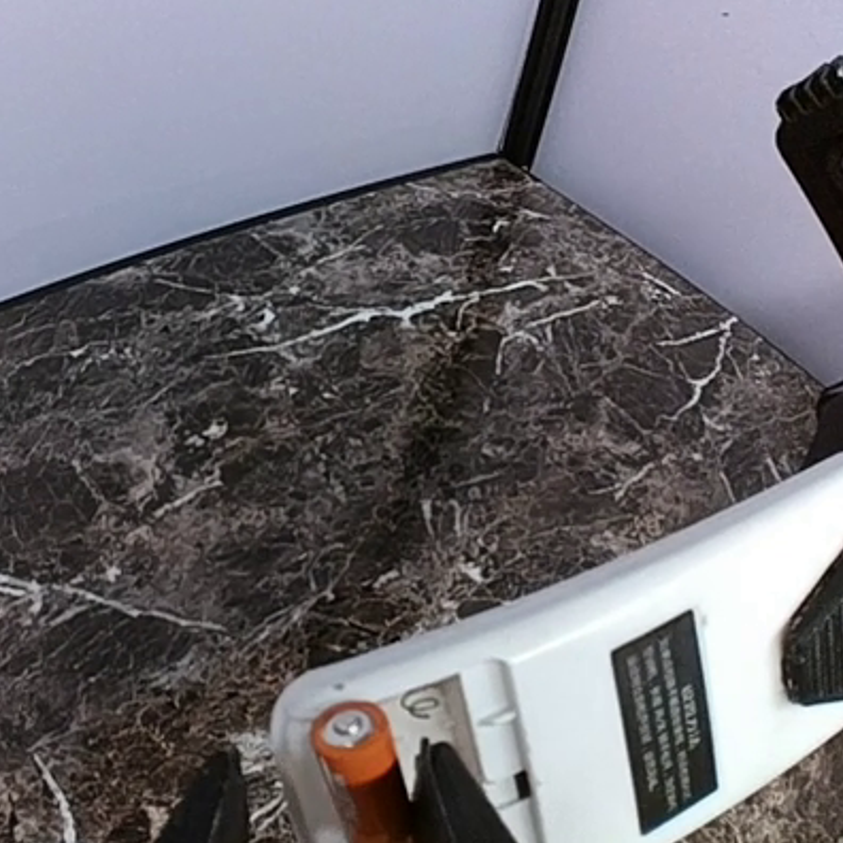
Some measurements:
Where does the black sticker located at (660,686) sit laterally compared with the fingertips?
Maybe 5.2 cm right.
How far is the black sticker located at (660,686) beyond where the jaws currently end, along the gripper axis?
1.0 cm or so.
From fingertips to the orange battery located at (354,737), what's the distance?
approx 1.3 cm
